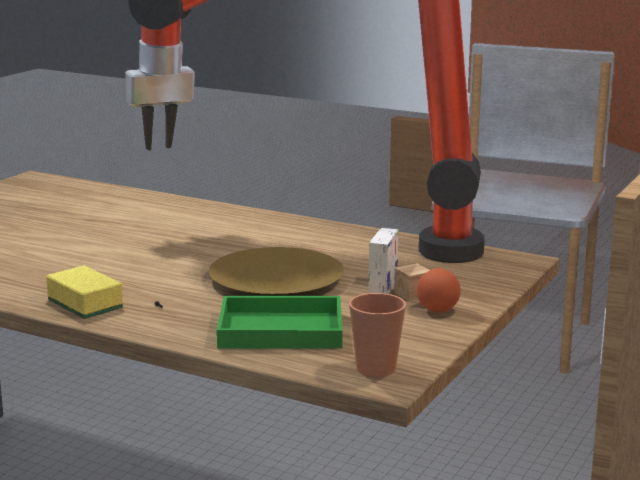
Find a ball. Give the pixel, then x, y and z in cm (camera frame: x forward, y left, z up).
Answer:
(438, 290), at (173.3, -17.6, -7.5)

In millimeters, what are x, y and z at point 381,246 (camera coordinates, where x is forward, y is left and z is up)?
(1801, -95, -10)

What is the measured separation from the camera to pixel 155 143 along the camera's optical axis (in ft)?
19.113

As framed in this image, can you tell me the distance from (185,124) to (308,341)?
4.702 m

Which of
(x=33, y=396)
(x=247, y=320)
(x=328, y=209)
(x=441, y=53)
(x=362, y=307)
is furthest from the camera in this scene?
(x=328, y=209)

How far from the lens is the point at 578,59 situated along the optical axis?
3409mm

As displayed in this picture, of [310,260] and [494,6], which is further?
[494,6]

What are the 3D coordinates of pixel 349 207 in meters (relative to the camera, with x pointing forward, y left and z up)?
(4.806, -0.122, 0.134)

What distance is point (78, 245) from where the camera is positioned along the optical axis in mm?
2061

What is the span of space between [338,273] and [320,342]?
262mm

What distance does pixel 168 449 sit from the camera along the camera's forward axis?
287.5 cm

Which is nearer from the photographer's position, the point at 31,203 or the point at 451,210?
the point at 451,210

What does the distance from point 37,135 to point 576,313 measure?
3.291 metres

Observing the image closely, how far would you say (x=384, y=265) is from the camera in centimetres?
181.0

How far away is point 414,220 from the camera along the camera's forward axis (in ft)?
15.231

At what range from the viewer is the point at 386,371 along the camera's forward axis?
5.104 feet

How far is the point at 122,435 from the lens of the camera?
9.654ft

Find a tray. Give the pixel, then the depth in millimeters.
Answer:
(280, 322), 1724 millimeters

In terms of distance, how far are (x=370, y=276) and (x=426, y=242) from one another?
20.5 centimetres
